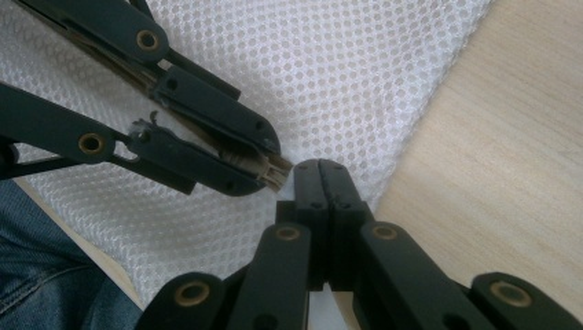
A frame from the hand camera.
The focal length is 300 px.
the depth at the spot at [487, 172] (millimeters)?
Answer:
Its depth is about 105mm.
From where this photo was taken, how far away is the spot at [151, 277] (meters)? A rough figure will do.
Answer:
Close to 0.10m.
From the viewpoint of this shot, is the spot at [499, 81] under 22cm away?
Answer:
Yes
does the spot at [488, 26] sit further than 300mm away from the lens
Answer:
No
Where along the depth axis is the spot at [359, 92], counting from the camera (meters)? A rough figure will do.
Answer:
0.11m.
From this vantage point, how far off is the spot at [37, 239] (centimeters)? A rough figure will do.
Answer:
Approximately 23cm.
